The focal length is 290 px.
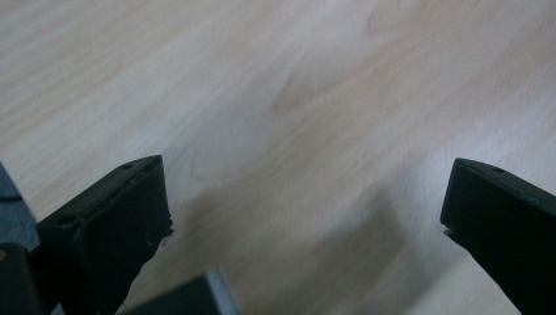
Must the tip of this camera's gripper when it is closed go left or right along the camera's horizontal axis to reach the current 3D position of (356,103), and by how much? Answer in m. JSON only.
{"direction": "right", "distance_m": 0.023}

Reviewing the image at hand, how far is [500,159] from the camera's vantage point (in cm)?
11.4

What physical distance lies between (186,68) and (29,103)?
6.6cm

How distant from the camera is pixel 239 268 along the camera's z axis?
103mm

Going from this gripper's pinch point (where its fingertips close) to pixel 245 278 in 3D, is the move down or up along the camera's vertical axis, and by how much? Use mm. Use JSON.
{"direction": "down", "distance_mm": 36}

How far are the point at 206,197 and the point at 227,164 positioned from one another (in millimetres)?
15

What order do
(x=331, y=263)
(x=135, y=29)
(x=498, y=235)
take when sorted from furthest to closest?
(x=135, y=29) > (x=331, y=263) > (x=498, y=235)

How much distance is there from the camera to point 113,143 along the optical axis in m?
0.113

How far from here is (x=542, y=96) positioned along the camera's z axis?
12.0 centimetres

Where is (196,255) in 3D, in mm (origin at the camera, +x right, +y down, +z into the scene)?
(-30, 36, 104)

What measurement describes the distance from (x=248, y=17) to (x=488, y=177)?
11.0 centimetres

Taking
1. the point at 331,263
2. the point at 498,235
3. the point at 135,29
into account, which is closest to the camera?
the point at 498,235

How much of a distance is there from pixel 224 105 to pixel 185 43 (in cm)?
3.4

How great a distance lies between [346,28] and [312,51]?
2.0cm

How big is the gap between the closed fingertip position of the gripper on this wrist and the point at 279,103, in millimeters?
32

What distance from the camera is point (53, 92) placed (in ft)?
0.387

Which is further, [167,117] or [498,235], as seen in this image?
[167,117]

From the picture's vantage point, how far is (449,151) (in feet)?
0.375

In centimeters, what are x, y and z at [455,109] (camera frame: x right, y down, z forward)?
(7.4, -2.0, 11.8)

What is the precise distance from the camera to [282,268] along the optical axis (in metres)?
0.103

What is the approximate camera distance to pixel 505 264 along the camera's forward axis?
0.071 m

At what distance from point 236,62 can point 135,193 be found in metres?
0.073

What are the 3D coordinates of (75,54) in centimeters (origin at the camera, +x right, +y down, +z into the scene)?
(-8.8, -4.5, 12.2)

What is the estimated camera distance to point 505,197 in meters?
0.070

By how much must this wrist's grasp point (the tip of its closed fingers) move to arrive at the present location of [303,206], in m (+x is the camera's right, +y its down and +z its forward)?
(0.000, 0.011, -0.005)

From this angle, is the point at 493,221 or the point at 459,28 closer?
the point at 493,221

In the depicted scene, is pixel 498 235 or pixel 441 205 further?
pixel 441 205
